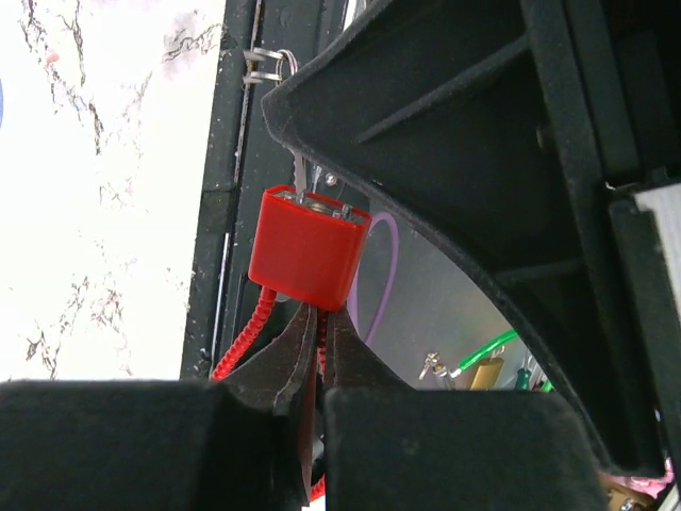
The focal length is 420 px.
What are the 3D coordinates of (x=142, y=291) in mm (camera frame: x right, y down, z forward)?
(-149, 23, 308)

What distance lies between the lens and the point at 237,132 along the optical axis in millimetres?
305

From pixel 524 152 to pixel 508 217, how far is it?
0.013 m

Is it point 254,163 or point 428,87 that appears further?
point 254,163

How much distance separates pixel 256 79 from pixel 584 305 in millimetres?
282

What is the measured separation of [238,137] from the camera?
307 millimetres

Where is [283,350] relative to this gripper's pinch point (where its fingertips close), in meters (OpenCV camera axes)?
(-0.008, 0.002, -0.051)

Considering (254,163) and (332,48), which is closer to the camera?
(332,48)

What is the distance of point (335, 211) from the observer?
0.127 m

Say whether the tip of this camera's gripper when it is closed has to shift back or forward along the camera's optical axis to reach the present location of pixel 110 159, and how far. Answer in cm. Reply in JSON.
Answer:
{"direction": "forward", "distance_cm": 11.6}

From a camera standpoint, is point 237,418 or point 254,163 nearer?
point 237,418

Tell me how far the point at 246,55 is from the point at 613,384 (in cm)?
29.3

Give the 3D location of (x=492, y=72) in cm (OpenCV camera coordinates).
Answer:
(2.7, -3.4, 7.5)

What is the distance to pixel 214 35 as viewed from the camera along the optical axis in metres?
0.268

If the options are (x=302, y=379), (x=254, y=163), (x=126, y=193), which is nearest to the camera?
(x=302, y=379)

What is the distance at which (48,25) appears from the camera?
0.225m

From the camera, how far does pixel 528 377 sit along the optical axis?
2.189 feet

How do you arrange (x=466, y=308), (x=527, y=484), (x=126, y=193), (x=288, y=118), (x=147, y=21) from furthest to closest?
(x=466, y=308)
(x=126, y=193)
(x=147, y=21)
(x=288, y=118)
(x=527, y=484)

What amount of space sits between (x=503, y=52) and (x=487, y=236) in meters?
0.036

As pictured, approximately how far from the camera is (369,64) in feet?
0.320

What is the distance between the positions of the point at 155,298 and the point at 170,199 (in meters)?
0.077

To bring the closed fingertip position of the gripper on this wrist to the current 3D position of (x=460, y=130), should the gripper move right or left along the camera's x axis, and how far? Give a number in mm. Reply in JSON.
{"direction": "right", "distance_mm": 31}

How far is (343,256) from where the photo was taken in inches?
4.93

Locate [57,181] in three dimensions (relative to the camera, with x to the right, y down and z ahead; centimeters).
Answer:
(-17.6, -4.9, 25.5)

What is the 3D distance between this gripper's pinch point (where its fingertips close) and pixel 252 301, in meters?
0.221

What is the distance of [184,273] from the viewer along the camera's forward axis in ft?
1.041

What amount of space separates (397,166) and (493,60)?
32 millimetres
